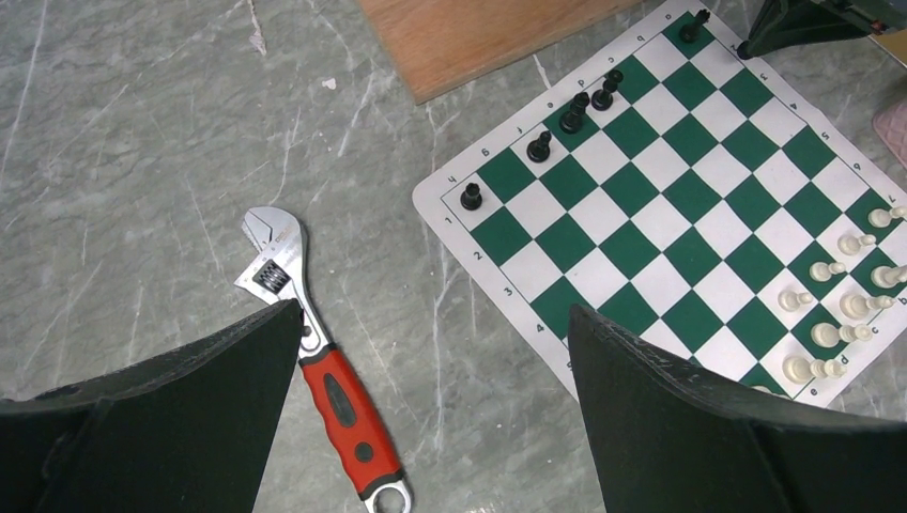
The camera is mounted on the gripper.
<question>Does the part of the board at (685, 205) fall inside the right half of the frame?</question>
<answer>Yes.</answer>
<question>Pulling the black chessmen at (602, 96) toward the side edge of the photo it's closest to: right or left?</question>
<answer>Right.</answer>
